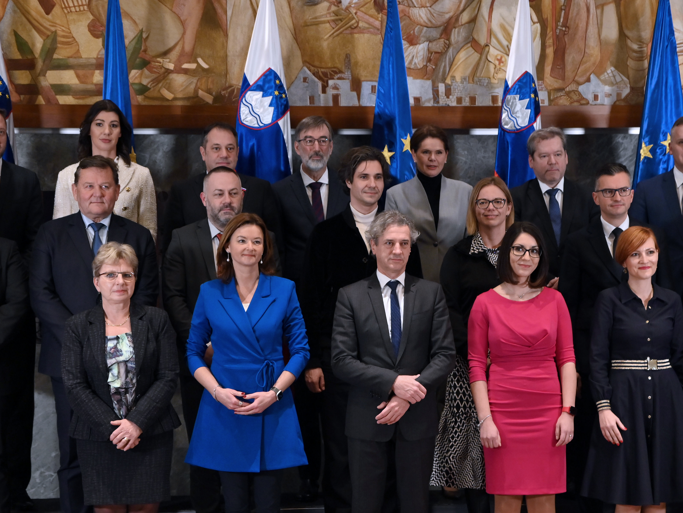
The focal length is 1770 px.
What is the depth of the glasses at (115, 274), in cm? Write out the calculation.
Opposite edges: (98, 275), (136, 275)
Actual size: about 16.3 cm
Apparent size = 136 - 98 = 38 px
Distance from the camera = focal length * actual size / apparent size = 1770 * 16.3 / 38 = 759.2 cm
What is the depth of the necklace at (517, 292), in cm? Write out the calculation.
Opposite edges: (498, 292), (540, 291)
Actual size: about 18.5 cm
Apparent size = sqrt((540 - 498)^2 + (292 - 291)^2) = 42 px
Distance from the camera = focal length * actual size / apparent size = 1770 * 18.5 / 42 = 779.6 cm
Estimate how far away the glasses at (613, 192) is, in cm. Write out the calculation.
Opposite edges: (596, 192), (631, 189)
Actual size: about 16.4 cm
Apparent size = sqrt((631 - 596)^2 + (192 - 189)^2) = 35 px
Distance from the camera = focal length * actual size / apparent size = 1770 * 16.4 / 35 = 829.4 cm
